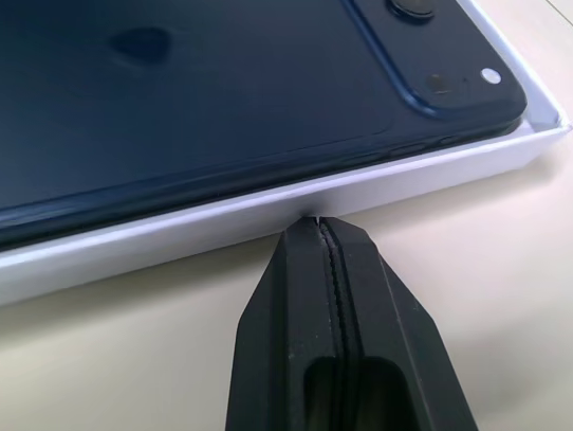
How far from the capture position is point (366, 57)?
0.380 ft

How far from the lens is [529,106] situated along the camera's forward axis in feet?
0.421

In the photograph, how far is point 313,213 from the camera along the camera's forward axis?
3.82 inches

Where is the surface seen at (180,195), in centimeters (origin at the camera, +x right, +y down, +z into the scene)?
(-2.1, -0.4, 8.2)

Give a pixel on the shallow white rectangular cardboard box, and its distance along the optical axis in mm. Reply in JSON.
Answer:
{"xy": [264, 225], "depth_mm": 94}

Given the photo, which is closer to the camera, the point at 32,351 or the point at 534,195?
the point at 32,351

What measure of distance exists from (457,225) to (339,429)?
0.261ft

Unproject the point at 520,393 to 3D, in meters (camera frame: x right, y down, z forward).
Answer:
(0.061, 0.046, 0.109)

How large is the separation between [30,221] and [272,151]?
0.158 feet

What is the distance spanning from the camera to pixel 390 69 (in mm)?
115

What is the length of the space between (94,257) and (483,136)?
10.2cm

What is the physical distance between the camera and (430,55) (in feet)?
0.392

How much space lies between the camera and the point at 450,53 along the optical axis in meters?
0.122

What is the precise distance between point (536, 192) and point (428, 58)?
61 mm

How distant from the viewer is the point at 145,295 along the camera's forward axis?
0.306 feet

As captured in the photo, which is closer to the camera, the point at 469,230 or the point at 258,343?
the point at 258,343

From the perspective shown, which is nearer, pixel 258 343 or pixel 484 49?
pixel 258 343

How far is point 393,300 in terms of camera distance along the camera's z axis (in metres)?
0.066
